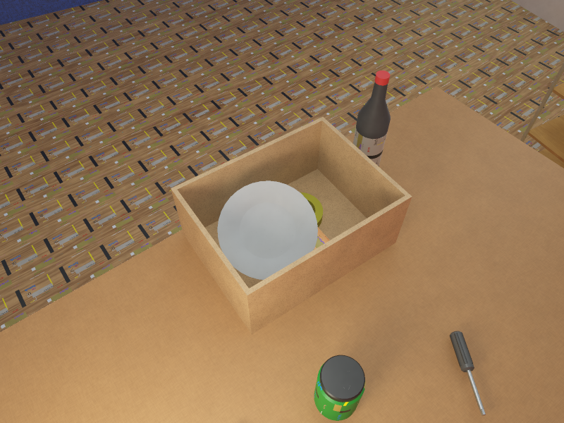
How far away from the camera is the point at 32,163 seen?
2.247 m

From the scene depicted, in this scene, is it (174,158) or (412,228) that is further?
(174,158)

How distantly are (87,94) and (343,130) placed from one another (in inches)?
56.57

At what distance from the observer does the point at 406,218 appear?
3.707 feet

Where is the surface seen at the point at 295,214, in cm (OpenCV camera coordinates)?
(3.0, 0.7, 99.7)

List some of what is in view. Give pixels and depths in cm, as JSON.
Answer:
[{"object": "plate", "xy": [266, 228], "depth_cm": 99.1}, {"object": "bottle", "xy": [374, 120], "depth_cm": 105.0}, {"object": "jar", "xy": [339, 387], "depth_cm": 76.0}, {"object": "screwdriver", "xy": [465, 363], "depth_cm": 88.4}]

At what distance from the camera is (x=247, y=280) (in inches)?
40.05

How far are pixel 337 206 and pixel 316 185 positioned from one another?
3.35 inches

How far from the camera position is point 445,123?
1342 mm

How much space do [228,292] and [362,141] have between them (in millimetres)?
475

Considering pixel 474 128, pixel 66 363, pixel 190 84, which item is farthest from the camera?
pixel 190 84

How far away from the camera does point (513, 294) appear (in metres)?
1.004

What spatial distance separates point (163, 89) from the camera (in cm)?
260.4

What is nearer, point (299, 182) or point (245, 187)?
point (245, 187)

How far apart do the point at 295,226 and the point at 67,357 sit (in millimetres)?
528

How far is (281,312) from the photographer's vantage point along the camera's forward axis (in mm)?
959

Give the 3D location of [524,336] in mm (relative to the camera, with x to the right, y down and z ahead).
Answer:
(495, 256, 945)

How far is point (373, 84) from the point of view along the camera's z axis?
2642 millimetres
